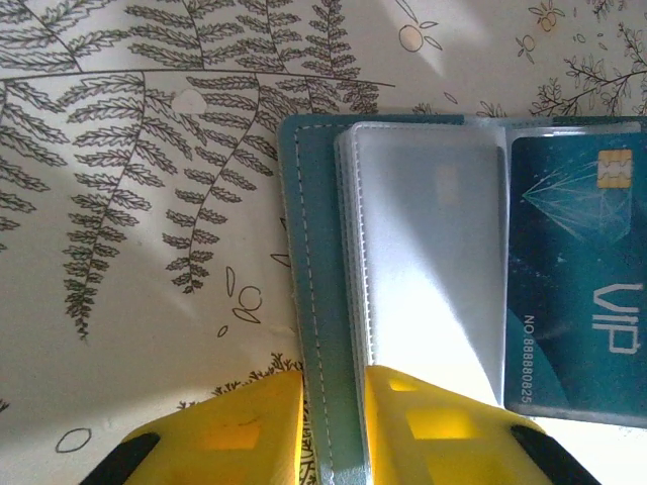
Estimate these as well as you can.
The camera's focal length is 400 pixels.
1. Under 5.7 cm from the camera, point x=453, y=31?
no
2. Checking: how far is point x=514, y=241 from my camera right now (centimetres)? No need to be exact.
12
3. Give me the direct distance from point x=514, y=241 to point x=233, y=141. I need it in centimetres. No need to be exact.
9
